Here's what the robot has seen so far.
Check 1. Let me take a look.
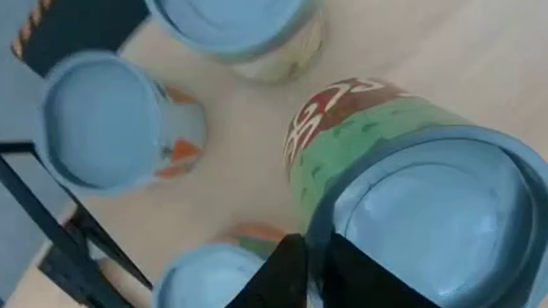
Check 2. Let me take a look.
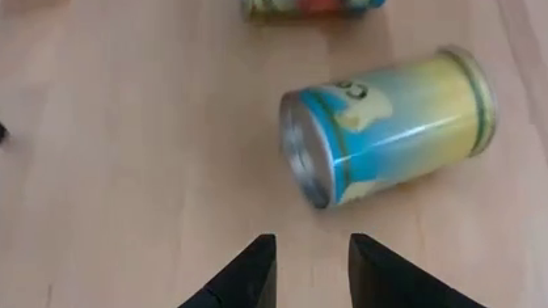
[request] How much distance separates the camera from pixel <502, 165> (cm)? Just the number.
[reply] 27.8
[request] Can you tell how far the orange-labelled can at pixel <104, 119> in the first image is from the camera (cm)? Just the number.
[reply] 20.3
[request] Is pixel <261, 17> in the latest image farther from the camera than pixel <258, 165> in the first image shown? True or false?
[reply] true
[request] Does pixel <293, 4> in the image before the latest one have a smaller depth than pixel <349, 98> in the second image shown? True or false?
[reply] true
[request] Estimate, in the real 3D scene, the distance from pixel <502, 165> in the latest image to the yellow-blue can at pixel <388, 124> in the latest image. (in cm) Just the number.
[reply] 11.5
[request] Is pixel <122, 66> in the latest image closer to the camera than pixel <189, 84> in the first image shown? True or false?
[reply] false
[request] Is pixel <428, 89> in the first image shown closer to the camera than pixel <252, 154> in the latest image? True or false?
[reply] true
